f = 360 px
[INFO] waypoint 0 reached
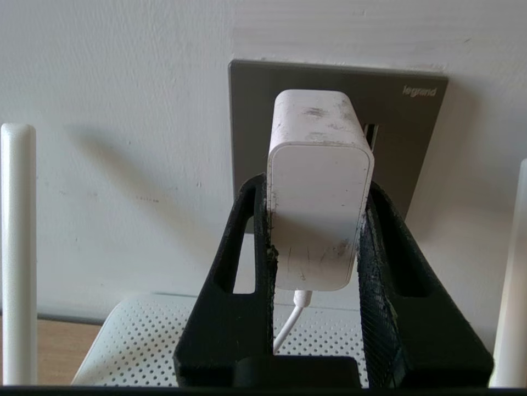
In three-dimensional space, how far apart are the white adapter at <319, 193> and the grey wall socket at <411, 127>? 68mm
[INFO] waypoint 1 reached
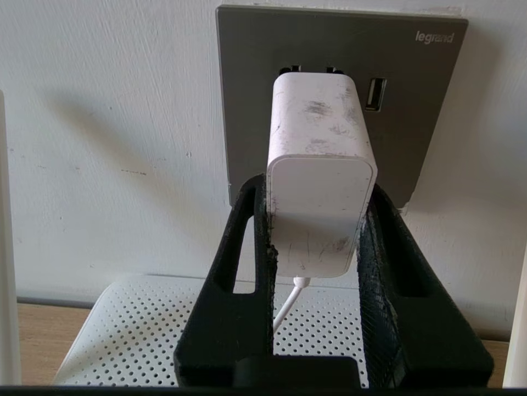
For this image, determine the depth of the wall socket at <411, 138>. 141mm
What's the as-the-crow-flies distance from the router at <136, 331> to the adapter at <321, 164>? 156mm
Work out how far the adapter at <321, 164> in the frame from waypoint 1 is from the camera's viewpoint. 92mm
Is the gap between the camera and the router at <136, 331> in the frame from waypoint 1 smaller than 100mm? No
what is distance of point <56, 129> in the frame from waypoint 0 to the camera 172mm
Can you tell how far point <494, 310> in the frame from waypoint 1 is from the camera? 207mm
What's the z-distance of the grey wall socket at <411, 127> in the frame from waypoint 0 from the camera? 146mm
